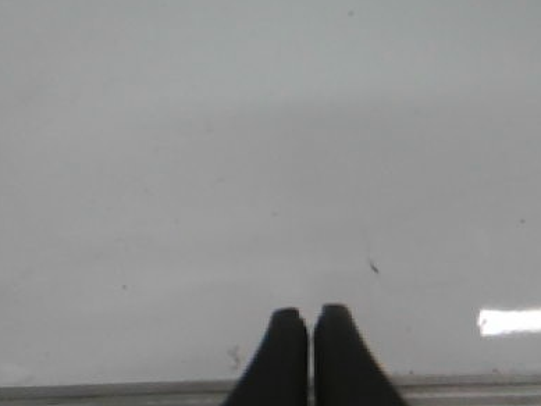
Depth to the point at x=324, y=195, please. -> 17.2 cm
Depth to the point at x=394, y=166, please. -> 16.9 cm
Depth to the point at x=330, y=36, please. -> 17.3 cm
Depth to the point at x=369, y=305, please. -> 16.8 cm
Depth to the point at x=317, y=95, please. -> 17.3 cm
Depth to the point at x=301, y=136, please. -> 17.4 cm
